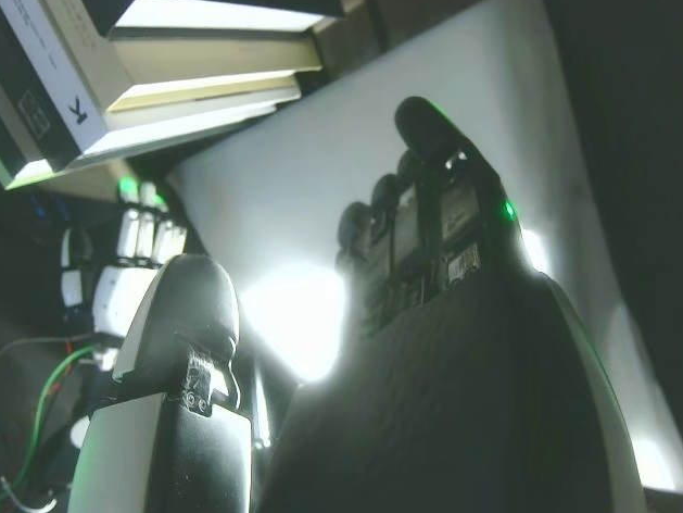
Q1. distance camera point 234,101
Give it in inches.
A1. About 10.1 in.

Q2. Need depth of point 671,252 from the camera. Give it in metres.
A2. About 0.382 m.

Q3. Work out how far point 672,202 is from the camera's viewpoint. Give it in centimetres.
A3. About 35.9 cm.

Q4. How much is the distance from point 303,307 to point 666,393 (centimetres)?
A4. About 54.0 cm.

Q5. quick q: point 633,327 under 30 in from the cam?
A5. Yes.

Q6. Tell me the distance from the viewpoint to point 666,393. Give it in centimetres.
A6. About 46.1 cm.

